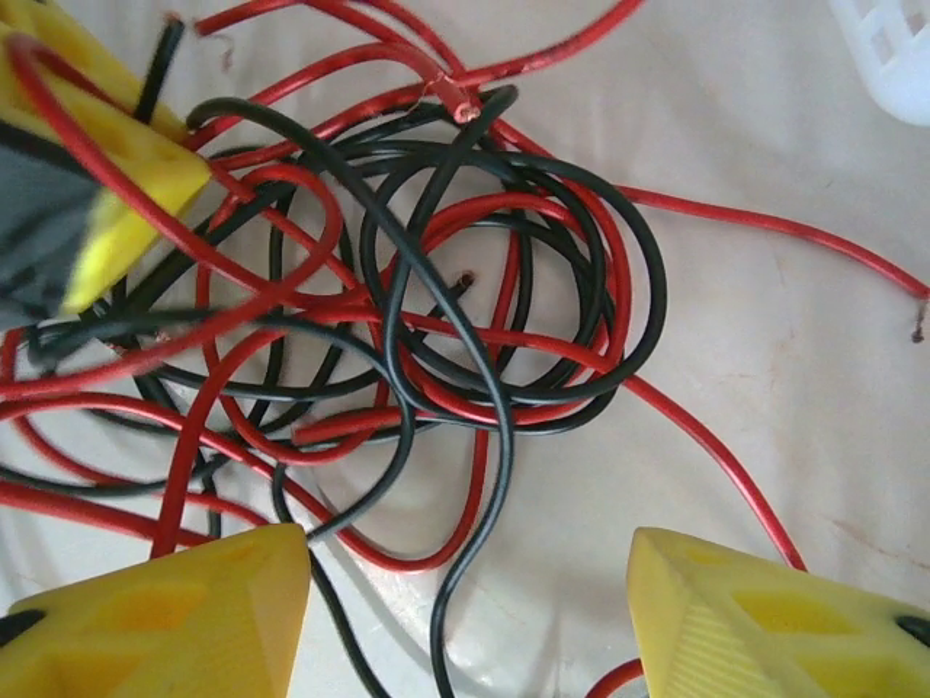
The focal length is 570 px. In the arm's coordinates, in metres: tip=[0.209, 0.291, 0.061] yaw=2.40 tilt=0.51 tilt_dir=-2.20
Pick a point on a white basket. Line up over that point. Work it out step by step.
White basket: at (887, 32)
Spot straight below the gripper: (480, 494)
Offset right in the picture ≈ 0.082 m
Offset up in the picture ≈ 0.098 m
Picture right, in the arm's axes = (cos(yaw), sin(yaw)) = (cos(2.40), sin(2.40)) = (-0.737, 0.675)
Picture up, in the arm's axes = (-sin(yaw), cos(yaw)) = (-0.675, -0.737)
Move = offset right × picture right + offset up × picture up = 0.082 × (-0.737, 0.675) + 0.098 × (-0.675, -0.737) = (-0.127, -0.017) m
New position = tip + move = (0.209, 0.291) + (-0.127, -0.017) = (0.082, 0.274) m
Distance to move = √((-0.127)² + (-0.017)²) = 0.128 m
Lined up to begin with (within 0.02 m)? 0.128 ≥ 0.02, so no
